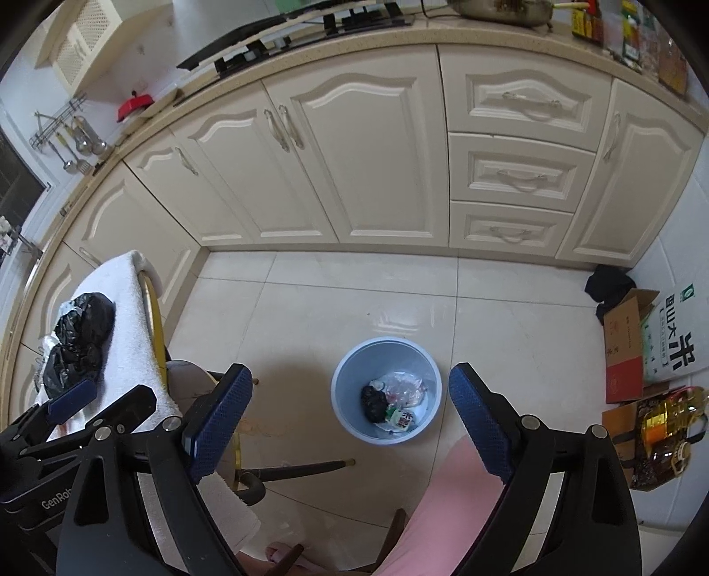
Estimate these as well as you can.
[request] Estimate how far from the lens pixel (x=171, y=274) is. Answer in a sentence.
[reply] From where the picture was taken, pixel (x=171, y=274) is about 111.5cm away.
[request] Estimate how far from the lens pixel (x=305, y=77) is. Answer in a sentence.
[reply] From where the picture was taken, pixel (x=305, y=77) is about 46.1cm away.
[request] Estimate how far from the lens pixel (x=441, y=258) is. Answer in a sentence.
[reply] From where the picture was taken, pixel (x=441, y=258) is about 96.3cm away.
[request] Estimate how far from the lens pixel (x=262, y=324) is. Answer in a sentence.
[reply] From where the picture was taken, pixel (x=262, y=324) is about 103.7cm away.
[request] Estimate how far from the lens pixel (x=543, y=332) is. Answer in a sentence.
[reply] From where the picture was taken, pixel (x=543, y=332) is about 72.7cm away.
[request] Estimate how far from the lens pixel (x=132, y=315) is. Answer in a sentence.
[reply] From where the picture was taken, pixel (x=132, y=315) is about 21.6cm away.
